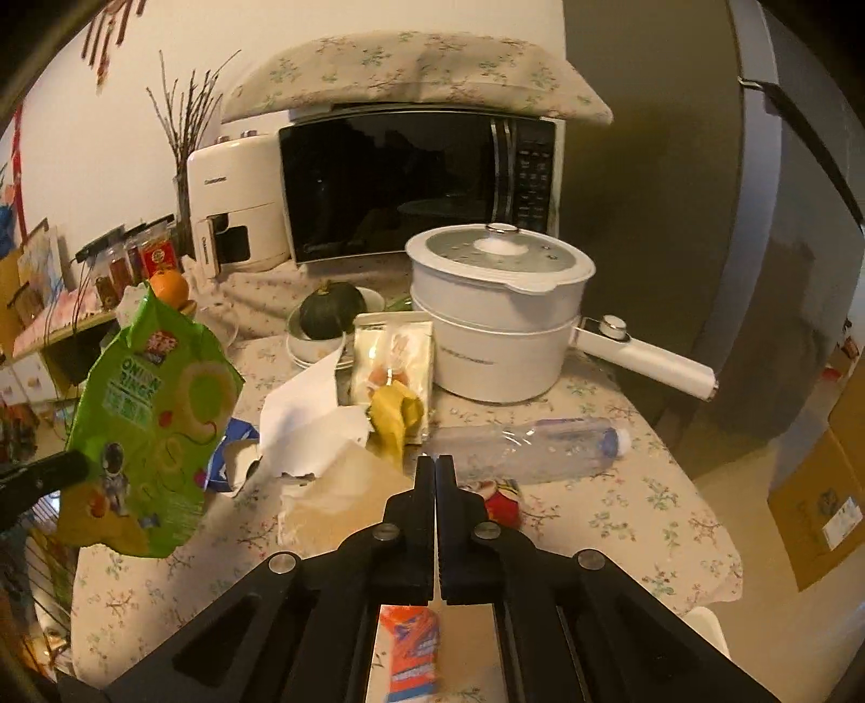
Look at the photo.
- nearer of the snack wrapper near <163, 389> and the bowl near <307, 350>: The snack wrapper
- closer to camera (the dark squash near <328, 311> vs the white pot near <485, 277>): The white pot
- the dark squash near <328, 311> measured width: 4 in
